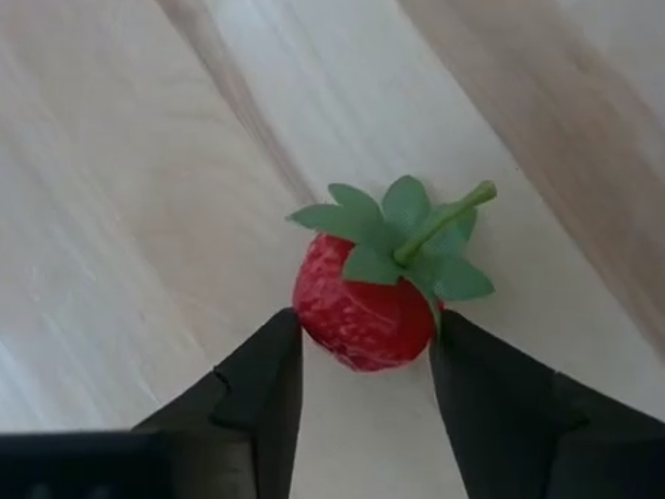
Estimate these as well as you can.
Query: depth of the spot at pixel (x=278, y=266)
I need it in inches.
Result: Approx. 5.1 in
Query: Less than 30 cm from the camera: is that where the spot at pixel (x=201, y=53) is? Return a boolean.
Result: True
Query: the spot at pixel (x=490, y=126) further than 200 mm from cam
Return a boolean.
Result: False
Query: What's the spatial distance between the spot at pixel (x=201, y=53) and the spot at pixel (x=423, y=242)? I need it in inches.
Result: Approx. 3.1 in
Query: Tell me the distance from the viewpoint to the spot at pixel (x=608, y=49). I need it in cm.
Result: Approx. 10.1 cm
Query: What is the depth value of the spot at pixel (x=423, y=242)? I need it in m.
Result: Approx. 0.105 m
